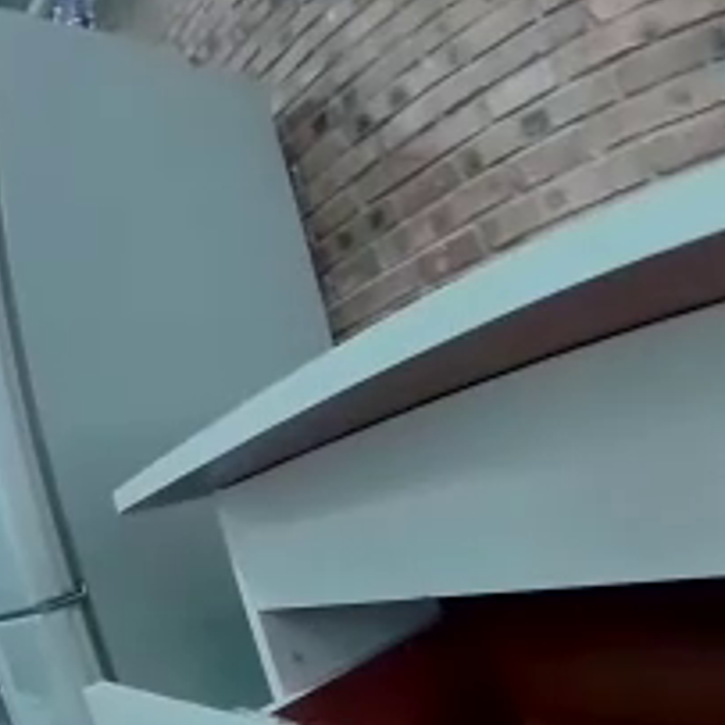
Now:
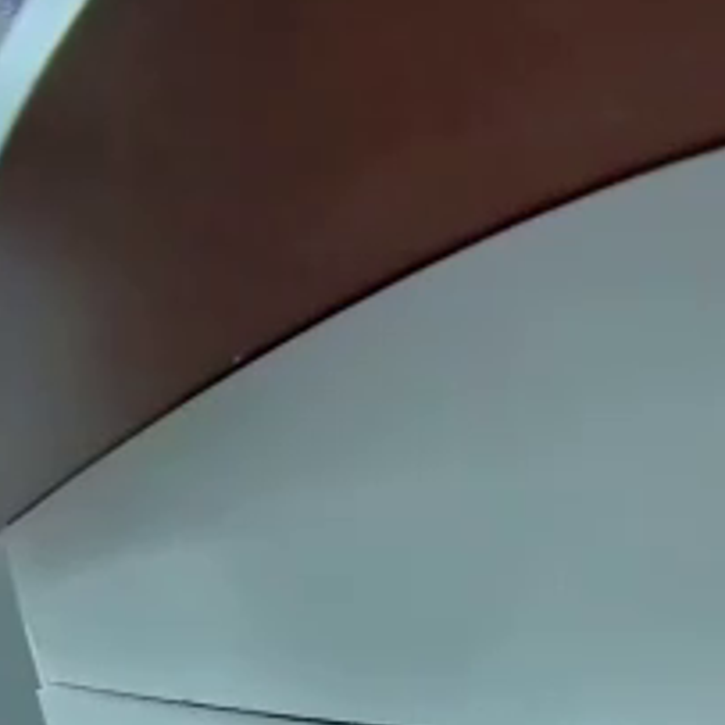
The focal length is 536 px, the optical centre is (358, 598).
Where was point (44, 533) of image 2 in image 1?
[275, 492]
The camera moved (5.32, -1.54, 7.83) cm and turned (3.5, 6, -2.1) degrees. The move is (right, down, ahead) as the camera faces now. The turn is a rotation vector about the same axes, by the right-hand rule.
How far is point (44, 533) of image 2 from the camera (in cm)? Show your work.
Match in image 1: (275, 492)
Lens distortion: too large to triangulate
Estimated depth ≈ 19.4 cm
